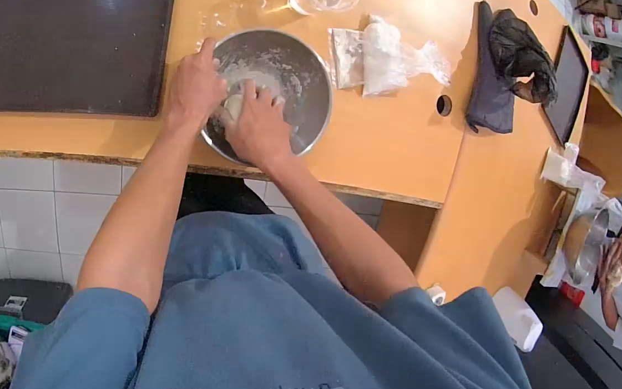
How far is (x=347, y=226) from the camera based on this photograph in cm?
40.9

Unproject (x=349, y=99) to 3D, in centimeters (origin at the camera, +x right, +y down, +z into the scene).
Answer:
(8.4, -19.2, 68.1)

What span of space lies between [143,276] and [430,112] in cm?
65.8

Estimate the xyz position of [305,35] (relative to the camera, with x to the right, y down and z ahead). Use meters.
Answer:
(0.002, -0.291, 0.582)

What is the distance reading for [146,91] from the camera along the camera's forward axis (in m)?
0.50

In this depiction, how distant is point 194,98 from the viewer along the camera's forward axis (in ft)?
1.40

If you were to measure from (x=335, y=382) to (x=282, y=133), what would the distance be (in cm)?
35.5

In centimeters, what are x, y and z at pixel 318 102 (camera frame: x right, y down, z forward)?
(1.7, -15.6, 56.7)

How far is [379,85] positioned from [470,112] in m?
0.29

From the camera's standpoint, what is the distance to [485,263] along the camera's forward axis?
36.67 inches

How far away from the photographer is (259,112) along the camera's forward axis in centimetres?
48.8

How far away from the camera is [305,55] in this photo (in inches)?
20.61

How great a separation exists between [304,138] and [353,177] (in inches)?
7.34

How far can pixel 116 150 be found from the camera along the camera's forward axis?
0.52m

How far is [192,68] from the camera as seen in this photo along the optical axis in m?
0.42

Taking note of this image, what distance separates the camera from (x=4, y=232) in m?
1.07
